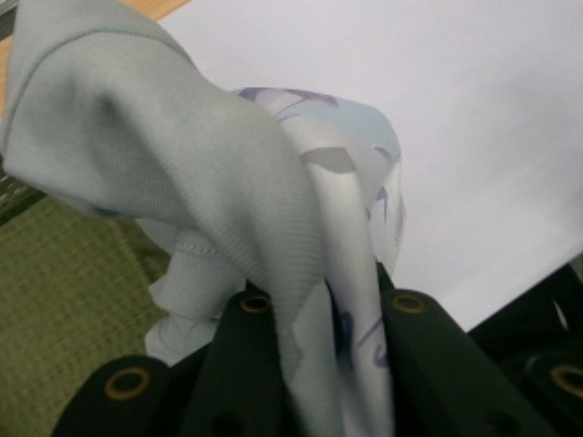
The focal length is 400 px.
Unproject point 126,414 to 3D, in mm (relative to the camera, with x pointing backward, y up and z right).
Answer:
(-53, -27, -23)

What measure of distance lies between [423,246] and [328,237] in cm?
41.1

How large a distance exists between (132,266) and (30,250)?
11.6 centimetres

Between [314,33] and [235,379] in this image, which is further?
[314,33]

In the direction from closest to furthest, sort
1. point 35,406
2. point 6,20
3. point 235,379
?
point 235,379 → point 35,406 → point 6,20

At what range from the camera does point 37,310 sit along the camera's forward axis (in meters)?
0.418

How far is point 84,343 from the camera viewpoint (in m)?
0.417

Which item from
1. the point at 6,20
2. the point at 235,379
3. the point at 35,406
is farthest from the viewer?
the point at 6,20

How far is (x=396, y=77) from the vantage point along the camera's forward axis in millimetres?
471

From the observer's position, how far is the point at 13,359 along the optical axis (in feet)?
1.348

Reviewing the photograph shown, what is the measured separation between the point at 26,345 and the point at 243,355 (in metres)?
0.462

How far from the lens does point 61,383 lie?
0.412 m

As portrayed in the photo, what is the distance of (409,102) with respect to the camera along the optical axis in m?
0.470

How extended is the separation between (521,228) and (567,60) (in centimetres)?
21.0

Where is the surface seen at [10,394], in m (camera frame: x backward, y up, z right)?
(-0.407, -0.190, -0.304)

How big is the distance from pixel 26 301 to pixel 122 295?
10.7 cm

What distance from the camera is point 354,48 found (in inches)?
18.54

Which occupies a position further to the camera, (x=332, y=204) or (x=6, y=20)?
(x=6, y=20)

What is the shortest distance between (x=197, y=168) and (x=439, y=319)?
0.170ft

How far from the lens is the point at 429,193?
0.462 m

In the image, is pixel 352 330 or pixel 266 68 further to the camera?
pixel 266 68

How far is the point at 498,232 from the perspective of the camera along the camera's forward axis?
18.28 inches

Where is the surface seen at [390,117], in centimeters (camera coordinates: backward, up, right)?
(-46.7, 11.8, 11.5)
